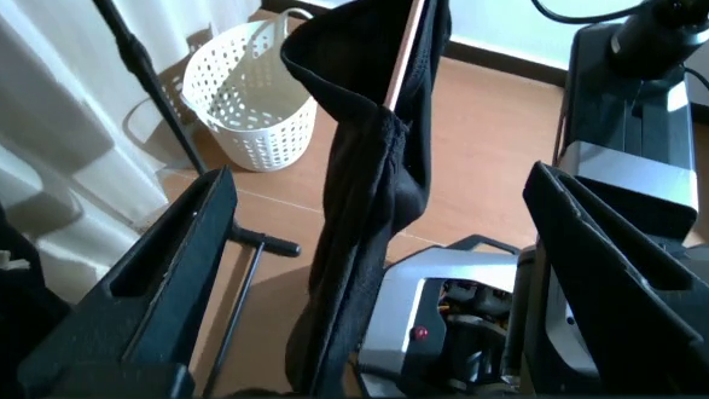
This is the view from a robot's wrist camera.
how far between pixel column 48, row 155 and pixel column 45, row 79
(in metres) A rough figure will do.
0.22

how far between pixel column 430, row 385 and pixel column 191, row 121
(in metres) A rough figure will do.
1.11

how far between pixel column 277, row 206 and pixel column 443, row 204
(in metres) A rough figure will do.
0.57

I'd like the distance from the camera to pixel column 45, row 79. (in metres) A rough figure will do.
0.70

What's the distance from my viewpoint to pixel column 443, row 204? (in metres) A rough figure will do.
1.37

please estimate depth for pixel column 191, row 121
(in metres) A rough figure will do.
1.36

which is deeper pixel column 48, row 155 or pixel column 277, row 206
pixel column 277, row 206

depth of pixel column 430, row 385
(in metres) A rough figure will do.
0.93

